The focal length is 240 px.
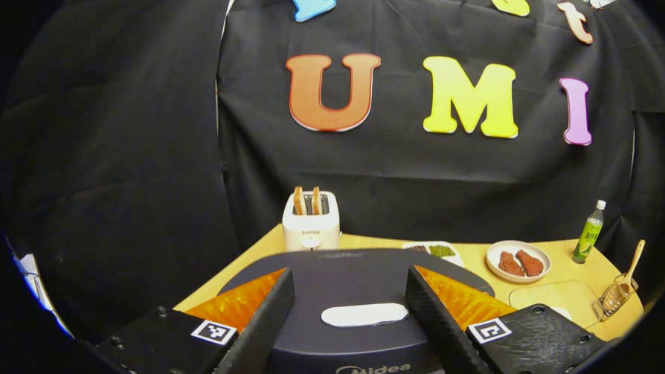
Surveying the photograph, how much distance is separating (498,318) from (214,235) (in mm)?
919

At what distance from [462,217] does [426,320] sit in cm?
69.6

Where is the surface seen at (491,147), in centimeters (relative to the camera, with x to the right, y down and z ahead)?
(48.9, -13.5, 60.7)

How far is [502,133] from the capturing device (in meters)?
0.587

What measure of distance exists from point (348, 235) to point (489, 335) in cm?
67.5

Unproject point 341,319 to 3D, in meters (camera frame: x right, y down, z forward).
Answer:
(0.003, 0.089, 0.121)

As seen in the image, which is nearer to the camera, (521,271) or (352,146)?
(521,271)

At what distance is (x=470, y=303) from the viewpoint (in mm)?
89

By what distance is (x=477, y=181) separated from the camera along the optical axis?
0.641m

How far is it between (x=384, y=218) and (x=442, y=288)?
2.107ft

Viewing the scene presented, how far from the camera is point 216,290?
405mm

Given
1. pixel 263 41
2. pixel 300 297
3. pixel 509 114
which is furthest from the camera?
pixel 263 41

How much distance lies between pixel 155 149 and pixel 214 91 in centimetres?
30.8

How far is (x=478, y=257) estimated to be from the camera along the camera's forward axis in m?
0.512

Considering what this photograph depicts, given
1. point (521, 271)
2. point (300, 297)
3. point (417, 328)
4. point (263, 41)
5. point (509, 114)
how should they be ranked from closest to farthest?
point (417, 328) < point (300, 297) < point (521, 271) < point (509, 114) < point (263, 41)

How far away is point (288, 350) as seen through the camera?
0.301 ft

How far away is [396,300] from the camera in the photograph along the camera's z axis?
0.454 ft

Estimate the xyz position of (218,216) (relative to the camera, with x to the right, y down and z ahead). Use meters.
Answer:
(-0.432, 0.130, 0.819)

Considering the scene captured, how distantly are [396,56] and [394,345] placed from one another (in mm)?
760

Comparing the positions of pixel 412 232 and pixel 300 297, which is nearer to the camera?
pixel 300 297

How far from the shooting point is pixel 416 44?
0.575 m

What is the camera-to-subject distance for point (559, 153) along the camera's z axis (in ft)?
1.682

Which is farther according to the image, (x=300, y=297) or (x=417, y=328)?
(x=300, y=297)
